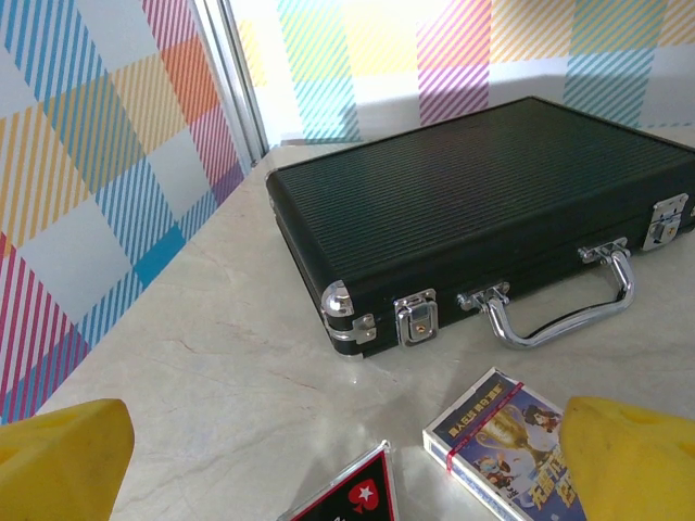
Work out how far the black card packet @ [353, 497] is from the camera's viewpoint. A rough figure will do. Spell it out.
twenty-one centimetres
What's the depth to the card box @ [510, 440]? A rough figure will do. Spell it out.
twenty-one centimetres
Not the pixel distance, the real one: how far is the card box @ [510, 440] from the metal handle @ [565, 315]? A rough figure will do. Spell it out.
ten centimetres
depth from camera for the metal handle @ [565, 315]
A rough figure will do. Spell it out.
twenty-seven centimetres
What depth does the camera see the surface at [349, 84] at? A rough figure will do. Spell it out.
fifty-eight centimetres
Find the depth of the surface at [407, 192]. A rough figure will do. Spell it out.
thirty-two centimetres
